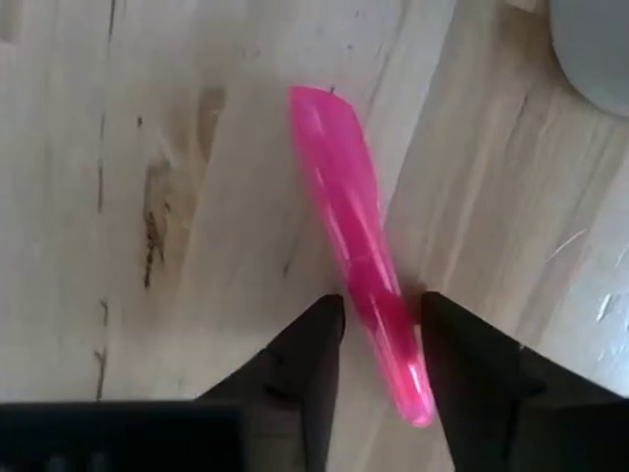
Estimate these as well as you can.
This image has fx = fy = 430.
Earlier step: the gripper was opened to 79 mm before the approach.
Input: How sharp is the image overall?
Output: The image is rather soft and slightly blurry, especially around the dark parts at the bottom.
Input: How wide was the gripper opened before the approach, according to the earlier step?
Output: 79 mm
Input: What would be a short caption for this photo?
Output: Glossy pink object on a wooden surface
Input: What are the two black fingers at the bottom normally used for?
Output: Gripping and picking up objects
Input: Give me the in-plane correction for aiming the gripper at the pink marker @ (355, 211). Answer in a sentence.
Output: Move 0.008 m to the left and 0.031 m up to align with the pink marker @ (355, 211).
